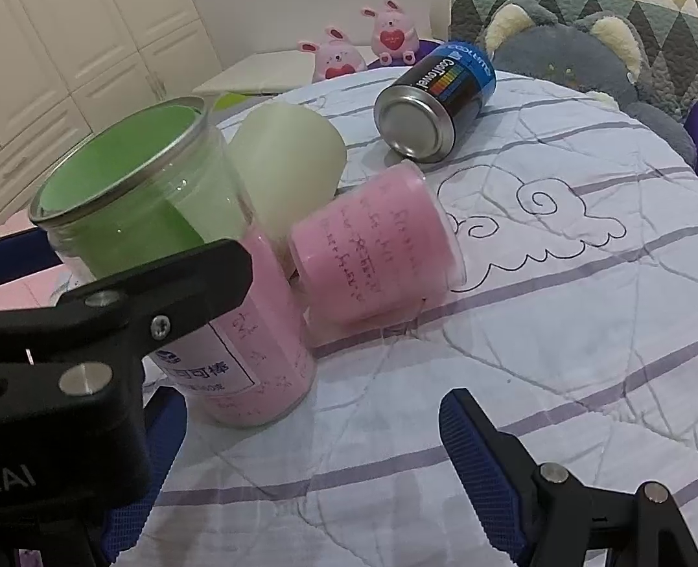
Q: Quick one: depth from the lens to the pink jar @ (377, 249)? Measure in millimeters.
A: 172mm from the camera.
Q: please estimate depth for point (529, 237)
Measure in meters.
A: 0.215m or so.
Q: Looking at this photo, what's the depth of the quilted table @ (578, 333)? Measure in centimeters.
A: I'd estimate 16.9cm.
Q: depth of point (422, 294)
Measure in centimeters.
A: Its depth is about 18.7cm.
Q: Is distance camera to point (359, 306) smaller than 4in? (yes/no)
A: No.
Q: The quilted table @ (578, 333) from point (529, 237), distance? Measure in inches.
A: Just about 2.7in.
